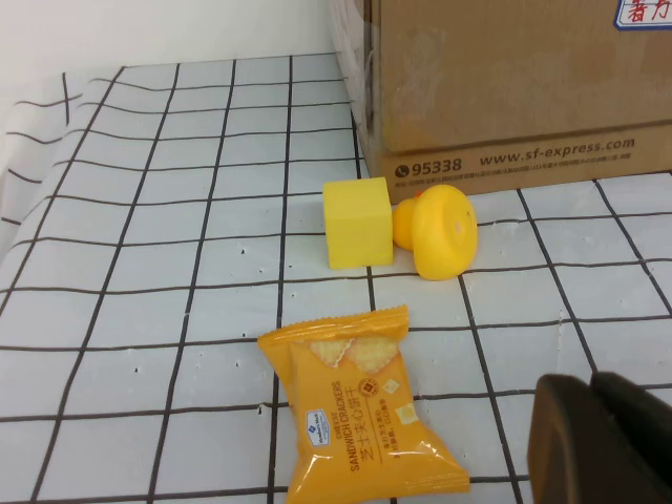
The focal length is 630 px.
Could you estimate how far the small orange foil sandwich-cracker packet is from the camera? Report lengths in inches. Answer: Around 10 inches
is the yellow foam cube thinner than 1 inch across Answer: No
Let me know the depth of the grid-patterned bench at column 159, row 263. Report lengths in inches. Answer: Around 14 inches
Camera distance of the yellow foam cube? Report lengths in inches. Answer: Around 13 inches
